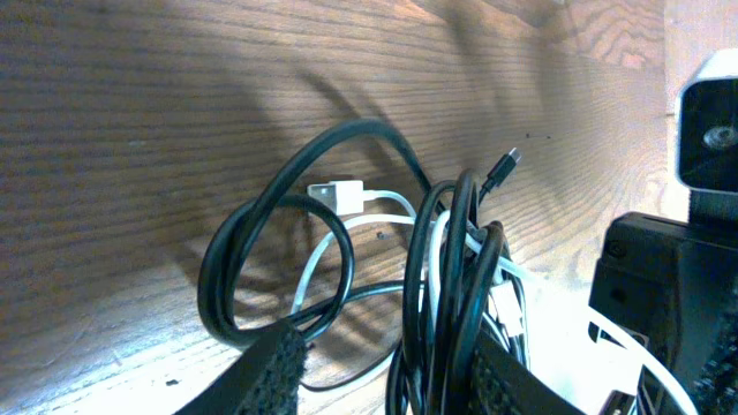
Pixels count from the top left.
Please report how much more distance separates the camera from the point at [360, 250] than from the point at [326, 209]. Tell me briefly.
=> Along the optical axis, the point at [360, 250] is offset behind the point at [326, 209] by 2.7cm.
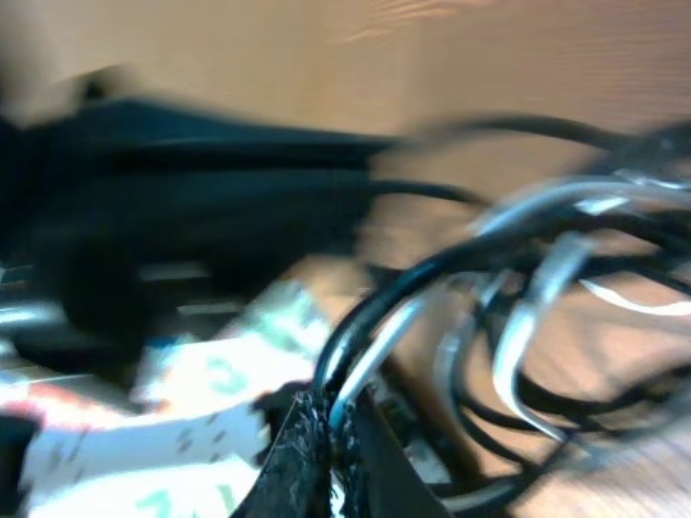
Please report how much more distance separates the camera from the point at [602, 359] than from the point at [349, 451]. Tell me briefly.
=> Along the optical axis, the point at [602, 359] is offset behind the point at [349, 451] by 22.5cm.
